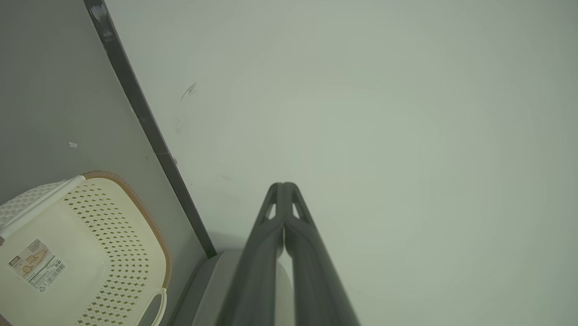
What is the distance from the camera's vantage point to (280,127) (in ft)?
1.849

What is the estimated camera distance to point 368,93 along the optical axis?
49.2cm

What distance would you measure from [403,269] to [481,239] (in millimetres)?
259

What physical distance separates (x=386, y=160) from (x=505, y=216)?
0.391 meters

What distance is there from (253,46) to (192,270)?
0.731 m

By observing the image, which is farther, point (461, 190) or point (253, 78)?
point (461, 190)

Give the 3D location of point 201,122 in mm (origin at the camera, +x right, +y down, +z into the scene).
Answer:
(-225, -102, 578)

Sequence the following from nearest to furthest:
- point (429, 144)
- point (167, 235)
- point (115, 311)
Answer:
point (115, 311), point (429, 144), point (167, 235)

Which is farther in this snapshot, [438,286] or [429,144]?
[438,286]

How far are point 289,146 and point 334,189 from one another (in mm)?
190

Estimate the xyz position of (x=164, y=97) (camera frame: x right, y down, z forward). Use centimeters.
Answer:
(-30.5, -16.0, 54.7)

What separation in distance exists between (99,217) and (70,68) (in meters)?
0.304

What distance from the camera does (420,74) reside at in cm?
45.0

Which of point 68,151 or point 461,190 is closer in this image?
point 68,151

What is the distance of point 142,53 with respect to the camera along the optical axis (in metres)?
0.489

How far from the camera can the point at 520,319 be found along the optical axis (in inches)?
27.01

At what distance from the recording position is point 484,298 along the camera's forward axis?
66.8cm

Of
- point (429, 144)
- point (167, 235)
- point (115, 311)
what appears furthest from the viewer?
point (167, 235)

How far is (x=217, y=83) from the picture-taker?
0.515 metres

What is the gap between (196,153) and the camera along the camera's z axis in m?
0.635

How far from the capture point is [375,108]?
0.508 meters

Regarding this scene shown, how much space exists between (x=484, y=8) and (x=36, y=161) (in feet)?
2.694

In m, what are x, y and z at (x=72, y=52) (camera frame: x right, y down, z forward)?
(-0.439, -0.223, 0.425)
